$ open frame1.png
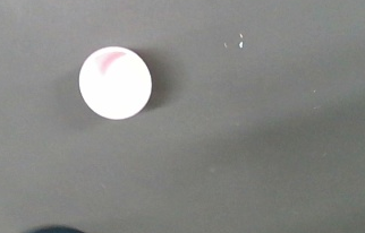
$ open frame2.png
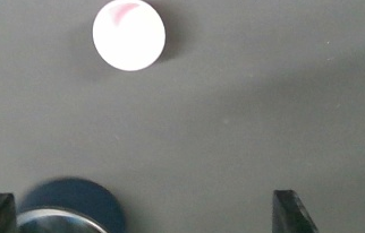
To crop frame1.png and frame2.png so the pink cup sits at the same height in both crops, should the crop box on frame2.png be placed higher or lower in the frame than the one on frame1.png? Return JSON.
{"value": "higher"}
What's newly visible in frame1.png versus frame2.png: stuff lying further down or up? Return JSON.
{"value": "up"}
